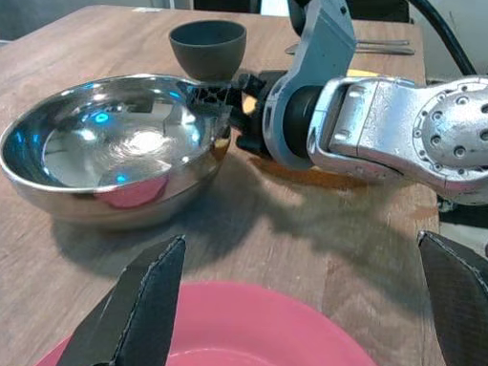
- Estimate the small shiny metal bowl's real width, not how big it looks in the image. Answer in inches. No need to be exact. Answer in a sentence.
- That'd be about 6 in.
